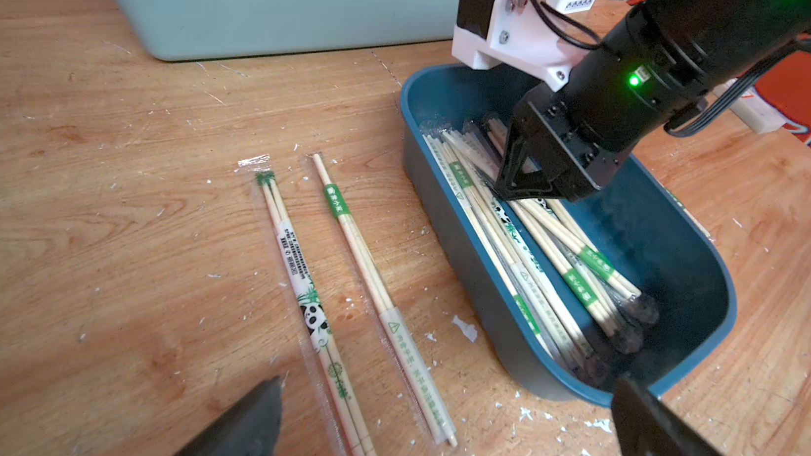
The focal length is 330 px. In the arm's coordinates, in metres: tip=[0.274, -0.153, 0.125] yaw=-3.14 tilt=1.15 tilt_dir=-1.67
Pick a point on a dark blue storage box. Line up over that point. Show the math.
Dark blue storage box: at (683, 249)
Going straight down, the gripper lands at: (397, 437)
Offset right in the picture ~ 0.191 m
Offset up in the picture ~ 0.108 m
Picture right, in the arm's axes = (cos(yaw), sin(yaw)) = (cos(-3.14), sin(-3.14)) = (-1.000, -0.002)
Picture up, in the arm's axes = (-sin(yaw), cos(yaw)) = (0.002, -1.000)
Move = offset right * picture right + offset up * picture up = 0.191 * (-1.000, -0.002) + 0.108 * (0.002, -1.000) = (-0.191, -0.108) m
New position = tip + move = (0.274, -0.153) + (-0.191, -0.108) = (0.083, -0.261) m
Distance to move = sqrt((-0.191)**2 + (-0.108)**2) = 0.219 m
Lined up to begin with (within 0.02 m)? 0.219 >= 0.02, so no
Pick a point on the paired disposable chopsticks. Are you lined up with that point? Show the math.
Paired disposable chopsticks: at (524, 249)
Going straight down, the gripper lands at: (397, 437)
Offset right in the picture ~ 0.086 m
Offset up in the picture ~ 0.116 m
Picture right, in the arm's axes = (cos(yaw), sin(yaw)) = (cos(-3.14), sin(-3.14)) = (-1.000, -0.002)
Picture up, in the arm's axes = (-sin(yaw), cos(yaw)) = (0.002, -1.000)
Move = offset right * picture right + offset up * picture up = 0.086 * (-1.000, -0.002) + 0.116 * (0.002, -1.000) = (-0.086, -0.116) m
New position = tip + move = (0.274, -0.153) + (-0.086, -0.116) = (0.188, -0.269) m
Distance to move = sqrt((-0.086)**2 + (-0.116)**2) = 0.144 m
Lined up (within 0.02 m)? 0.144 >= 0.02, so no
